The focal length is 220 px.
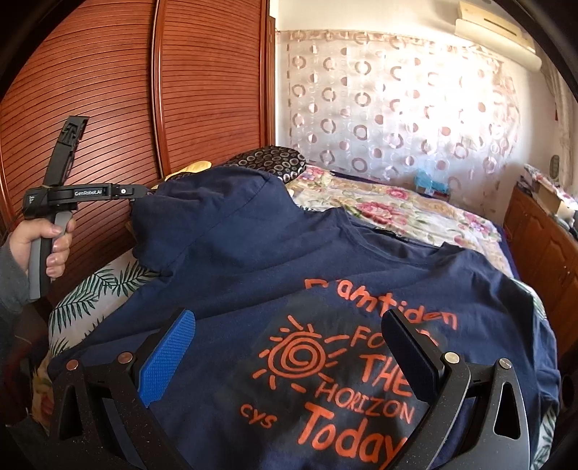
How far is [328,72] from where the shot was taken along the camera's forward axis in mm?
1580

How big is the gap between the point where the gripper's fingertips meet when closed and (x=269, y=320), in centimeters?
13.1

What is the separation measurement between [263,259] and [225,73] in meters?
1.085

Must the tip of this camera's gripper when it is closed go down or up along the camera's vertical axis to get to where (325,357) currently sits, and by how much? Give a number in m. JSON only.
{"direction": "down", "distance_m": 0.073}

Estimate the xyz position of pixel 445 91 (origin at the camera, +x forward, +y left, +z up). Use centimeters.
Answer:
(115.6, -128.2, 127.7)

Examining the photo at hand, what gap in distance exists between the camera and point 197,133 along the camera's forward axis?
0.890m

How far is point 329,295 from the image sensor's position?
0.273m

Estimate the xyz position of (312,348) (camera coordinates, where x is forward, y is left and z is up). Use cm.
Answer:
(21.7, -2.5, -10.4)

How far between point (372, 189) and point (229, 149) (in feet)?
2.845

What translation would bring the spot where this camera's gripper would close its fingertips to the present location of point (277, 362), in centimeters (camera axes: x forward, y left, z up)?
(7.7, 1.2, -7.8)

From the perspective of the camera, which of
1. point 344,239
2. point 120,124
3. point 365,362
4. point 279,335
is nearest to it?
point 365,362

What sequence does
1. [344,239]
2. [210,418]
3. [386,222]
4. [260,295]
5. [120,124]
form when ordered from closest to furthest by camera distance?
[210,418] → [260,295] → [344,239] → [120,124] → [386,222]

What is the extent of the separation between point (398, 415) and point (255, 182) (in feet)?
1.325

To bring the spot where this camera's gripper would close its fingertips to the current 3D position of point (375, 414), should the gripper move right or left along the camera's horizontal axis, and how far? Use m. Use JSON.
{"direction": "right", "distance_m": 0.078}

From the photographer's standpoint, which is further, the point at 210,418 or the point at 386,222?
the point at 386,222

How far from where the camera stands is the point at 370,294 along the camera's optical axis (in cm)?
27.0

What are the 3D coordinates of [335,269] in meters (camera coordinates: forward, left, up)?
(0.310, -0.065, -0.030)

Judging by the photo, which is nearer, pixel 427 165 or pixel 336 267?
pixel 336 267

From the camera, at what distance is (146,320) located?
0.224 meters

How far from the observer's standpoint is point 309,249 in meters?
0.349

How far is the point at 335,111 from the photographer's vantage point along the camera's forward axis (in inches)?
69.98

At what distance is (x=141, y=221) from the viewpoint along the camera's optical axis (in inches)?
11.99

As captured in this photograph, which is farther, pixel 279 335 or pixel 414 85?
pixel 414 85

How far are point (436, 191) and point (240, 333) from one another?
1905mm

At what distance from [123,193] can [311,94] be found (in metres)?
2.108

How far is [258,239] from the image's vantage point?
0.368m

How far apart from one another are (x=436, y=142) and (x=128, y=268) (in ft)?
6.952
